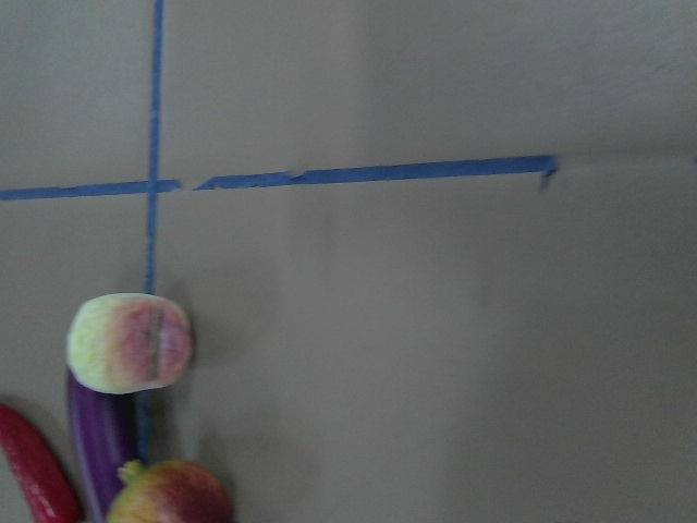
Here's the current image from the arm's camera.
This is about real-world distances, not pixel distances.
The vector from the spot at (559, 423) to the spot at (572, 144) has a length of 16.3 cm.
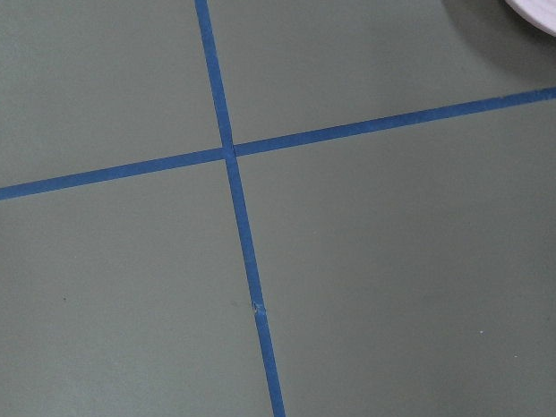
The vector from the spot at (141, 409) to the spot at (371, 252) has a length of 24.1 cm.
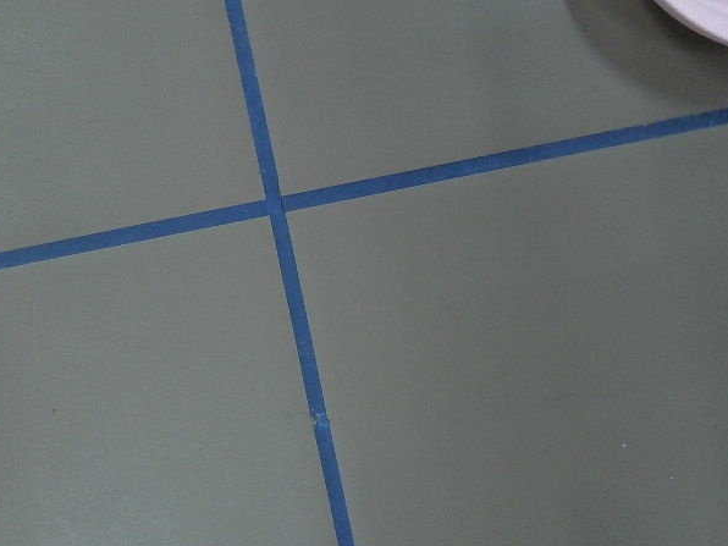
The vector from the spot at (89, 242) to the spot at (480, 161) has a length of 24.7 cm.
